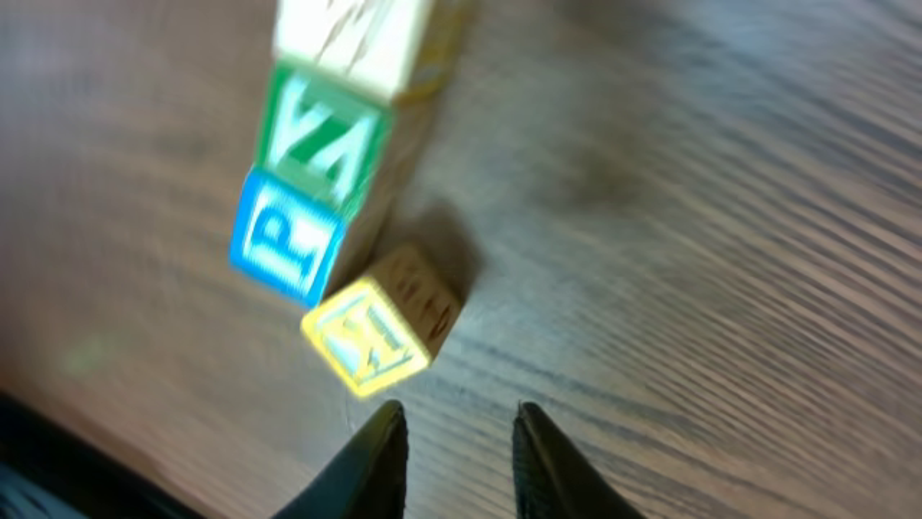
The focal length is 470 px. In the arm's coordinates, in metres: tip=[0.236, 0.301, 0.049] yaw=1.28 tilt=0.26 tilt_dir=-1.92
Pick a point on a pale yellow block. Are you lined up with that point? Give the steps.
Pale yellow block: pixel (379, 326)
Where the gripper would land: (505, 298)
Gap right in the picture ~ -0.029 m
Gap up in the picture ~ 0.003 m
Picture right, in the arm's axes = (cos(yaw), sin(yaw)) = (cos(1.28), sin(1.28)) = (0.287, 0.958)
Picture up, in the arm's axes = (-sin(yaw), cos(yaw)) = (-0.958, 0.287)
Move = gap right * picture right + gap up * picture up = -0.029 * (0.287, 0.958) + 0.003 * (-0.958, 0.287) = (-0.011, -0.027) m
Goal = tip + move = (0.236, 0.301) + (-0.011, -0.027) = (0.225, 0.274) m
Distance to move = sqrt((-0.011)**2 + (-0.027)**2) = 0.029 m
Lined up (within 0.02 m)? 0.029 >= 0.02, so no
